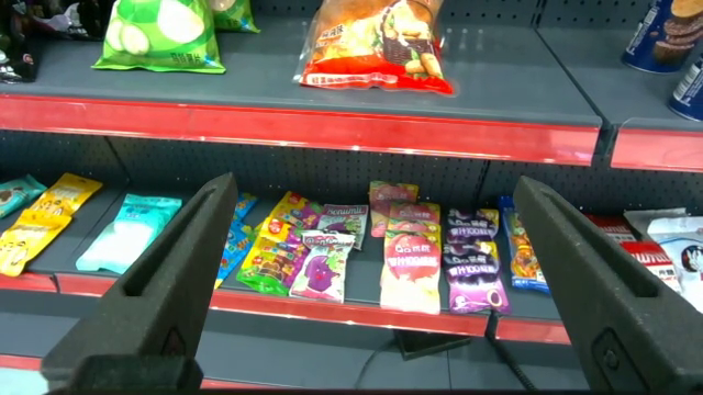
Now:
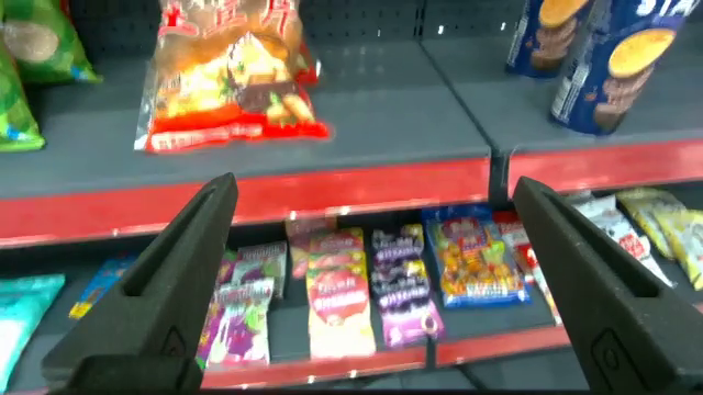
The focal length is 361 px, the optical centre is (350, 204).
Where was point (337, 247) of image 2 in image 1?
[415, 217]
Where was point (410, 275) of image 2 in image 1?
[481, 253]
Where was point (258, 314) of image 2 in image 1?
[339, 259]
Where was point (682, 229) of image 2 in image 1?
out of view
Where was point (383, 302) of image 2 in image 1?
[453, 271]
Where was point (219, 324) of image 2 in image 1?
[303, 261]
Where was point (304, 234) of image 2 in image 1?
[385, 201]
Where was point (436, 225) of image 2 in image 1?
[513, 214]
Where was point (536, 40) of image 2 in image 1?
[663, 30]
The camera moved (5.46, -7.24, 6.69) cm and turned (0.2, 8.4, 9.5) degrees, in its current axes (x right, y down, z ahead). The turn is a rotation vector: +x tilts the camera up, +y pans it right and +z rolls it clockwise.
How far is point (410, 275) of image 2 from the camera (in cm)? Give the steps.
Match in image 1: (481, 253)
Lens distortion: small
Without the rotation = (481, 253) rotated by (-0.2, -8.4, -9.5) degrees = (430, 235)
Shift in y = 235 - 275 = -40 px
Pixels from centre = 235 - 204 = 31 px
Depth = (focal length × move down - pixels from centre × move ahead) / shift = (361 × (-7.24) - 31 × 6.69) / (-40) = (-2613.64 - 207.39) / (-40) = -2821.03 / (-40) = 70.5 cm
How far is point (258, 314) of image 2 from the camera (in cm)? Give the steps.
Match in image 1: (339, 259)
Lens distortion: small
Without the rotation = (339, 259) rotated by (-0.2, -8.4, -9.5) degrees = (295, 267)
Shift in y = 267 - 314 = -47 px
Pixels from centre = 267 - 204 = 63 px
Depth = (focal length × move down - pixels from centre × move ahead) / shift = (361 × (-7.24) - 63 × 6.69) / (-47) = (-2613.64 - 421.47) / (-47) = -3035.11 / (-47) = 64.6 cm
